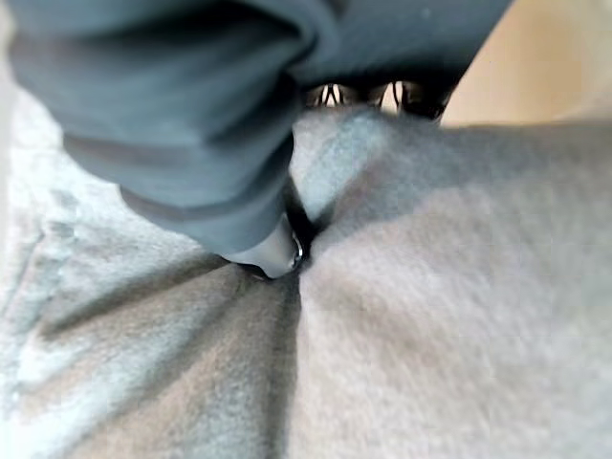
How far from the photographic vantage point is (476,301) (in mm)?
70

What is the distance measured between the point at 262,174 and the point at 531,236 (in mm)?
63

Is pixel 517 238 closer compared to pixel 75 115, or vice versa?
pixel 75 115

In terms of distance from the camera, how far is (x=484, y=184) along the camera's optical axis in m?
0.077

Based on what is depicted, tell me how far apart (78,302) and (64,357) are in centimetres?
1.5

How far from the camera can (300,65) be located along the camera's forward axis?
0.064m

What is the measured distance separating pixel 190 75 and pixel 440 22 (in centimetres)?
6.2

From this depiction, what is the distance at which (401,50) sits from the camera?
7.3cm

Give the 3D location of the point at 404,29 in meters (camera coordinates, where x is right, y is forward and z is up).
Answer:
(0.025, 0.067, 0.048)

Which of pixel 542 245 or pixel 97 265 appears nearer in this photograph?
pixel 542 245

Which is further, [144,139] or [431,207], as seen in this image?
[431,207]

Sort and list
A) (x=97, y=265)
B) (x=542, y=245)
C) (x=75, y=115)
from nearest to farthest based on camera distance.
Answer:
(x=75, y=115) → (x=542, y=245) → (x=97, y=265)

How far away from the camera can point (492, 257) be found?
7.2cm

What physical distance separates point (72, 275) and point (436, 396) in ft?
0.334

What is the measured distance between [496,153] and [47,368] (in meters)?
0.130

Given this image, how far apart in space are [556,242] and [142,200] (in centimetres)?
9.5

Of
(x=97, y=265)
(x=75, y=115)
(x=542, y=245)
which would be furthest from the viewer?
(x=97, y=265)

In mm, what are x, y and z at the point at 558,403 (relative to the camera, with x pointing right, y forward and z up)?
(50, 56, -30)

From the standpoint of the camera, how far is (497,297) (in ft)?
0.225

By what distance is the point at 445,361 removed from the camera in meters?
0.068

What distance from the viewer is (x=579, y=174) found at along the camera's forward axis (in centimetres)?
6.3

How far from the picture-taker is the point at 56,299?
0.284 feet

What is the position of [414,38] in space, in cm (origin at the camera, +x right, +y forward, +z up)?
(2.9, 7.1, 4.8)
